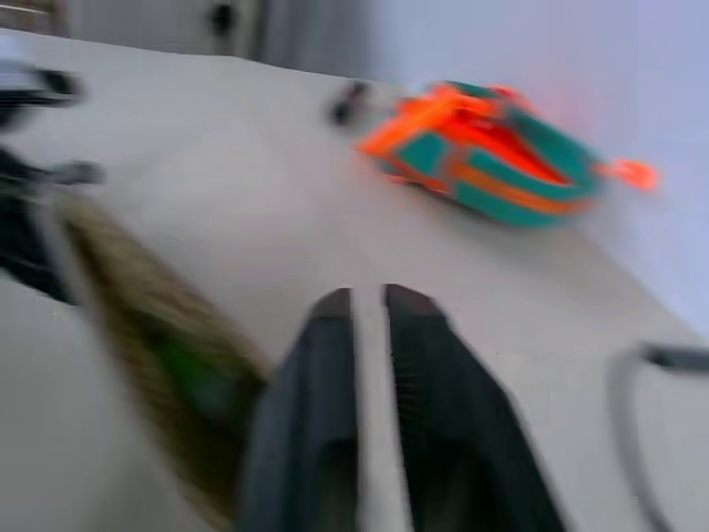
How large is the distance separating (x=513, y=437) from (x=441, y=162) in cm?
47.7

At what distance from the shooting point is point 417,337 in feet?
0.239

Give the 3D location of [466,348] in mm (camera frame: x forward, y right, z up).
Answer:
(72, 20, -13)

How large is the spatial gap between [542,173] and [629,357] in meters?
0.223

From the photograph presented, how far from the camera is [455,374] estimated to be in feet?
0.220

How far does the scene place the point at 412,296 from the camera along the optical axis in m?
0.086

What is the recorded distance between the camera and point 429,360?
0.224 ft

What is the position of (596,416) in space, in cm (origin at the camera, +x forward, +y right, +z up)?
(35.9, 20.7, -12.4)

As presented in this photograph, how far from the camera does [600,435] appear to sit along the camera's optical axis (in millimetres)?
344

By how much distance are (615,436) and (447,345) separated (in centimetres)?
36.2

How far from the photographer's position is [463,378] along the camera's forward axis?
0.219 feet

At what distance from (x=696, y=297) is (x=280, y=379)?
619 mm

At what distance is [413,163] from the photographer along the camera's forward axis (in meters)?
0.528

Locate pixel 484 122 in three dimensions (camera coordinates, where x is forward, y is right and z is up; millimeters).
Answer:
(529, 167, 176)

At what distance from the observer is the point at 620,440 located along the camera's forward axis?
0.346 meters

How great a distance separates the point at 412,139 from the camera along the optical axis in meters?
0.518
